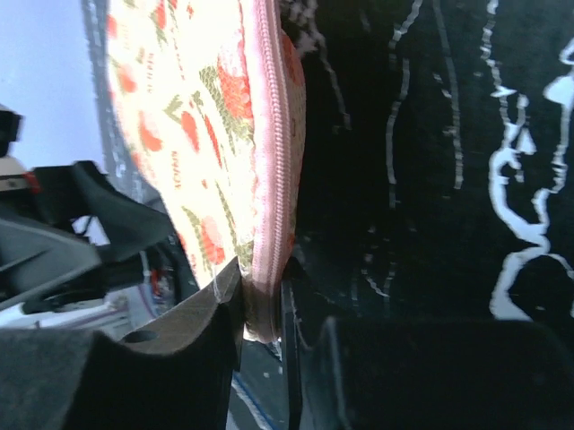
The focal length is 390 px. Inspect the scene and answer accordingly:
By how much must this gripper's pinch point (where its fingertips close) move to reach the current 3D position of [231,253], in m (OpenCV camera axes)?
(-0.016, -0.001, 0.030)

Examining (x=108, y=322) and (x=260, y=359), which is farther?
(x=108, y=322)

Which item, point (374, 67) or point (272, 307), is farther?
point (374, 67)

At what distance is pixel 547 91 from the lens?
0.333ft

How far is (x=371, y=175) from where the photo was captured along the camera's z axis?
15.9 centimetres

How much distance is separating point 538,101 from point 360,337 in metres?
0.10

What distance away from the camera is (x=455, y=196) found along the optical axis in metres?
0.13

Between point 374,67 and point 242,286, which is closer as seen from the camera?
point 242,286

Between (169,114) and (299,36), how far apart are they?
0.270 feet

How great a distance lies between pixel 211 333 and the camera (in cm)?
7.4

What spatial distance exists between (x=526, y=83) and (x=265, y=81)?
71 mm

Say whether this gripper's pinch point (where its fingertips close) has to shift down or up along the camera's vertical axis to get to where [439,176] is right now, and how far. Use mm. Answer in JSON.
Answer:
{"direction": "up", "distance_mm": 32}

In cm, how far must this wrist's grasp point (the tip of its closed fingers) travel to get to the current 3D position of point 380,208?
5.3

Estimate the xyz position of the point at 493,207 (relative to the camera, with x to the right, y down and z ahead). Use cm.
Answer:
(6.3, -0.2, 11.9)

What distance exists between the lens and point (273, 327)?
0.13 m

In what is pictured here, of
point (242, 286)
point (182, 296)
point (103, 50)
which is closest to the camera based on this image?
point (242, 286)

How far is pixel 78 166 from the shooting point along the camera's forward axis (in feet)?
1.16

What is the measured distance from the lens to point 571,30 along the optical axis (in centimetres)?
9.5

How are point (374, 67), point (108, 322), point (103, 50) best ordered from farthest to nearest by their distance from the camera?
point (108, 322), point (103, 50), point (374, 67)

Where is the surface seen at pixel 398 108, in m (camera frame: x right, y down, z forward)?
(0.041, -0.039, 0.142)

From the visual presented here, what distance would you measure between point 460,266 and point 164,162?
0.17m

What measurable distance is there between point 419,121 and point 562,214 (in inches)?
2.09

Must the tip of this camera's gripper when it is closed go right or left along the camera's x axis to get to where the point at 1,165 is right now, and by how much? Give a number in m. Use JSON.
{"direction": "left", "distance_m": 0.224}

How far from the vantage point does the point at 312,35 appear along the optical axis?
0.567 feet

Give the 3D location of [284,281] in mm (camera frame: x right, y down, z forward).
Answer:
(-1, 19, 113)

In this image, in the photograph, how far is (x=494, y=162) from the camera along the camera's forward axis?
11.6 centimetres

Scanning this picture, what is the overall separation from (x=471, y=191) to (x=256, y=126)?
7.1cm
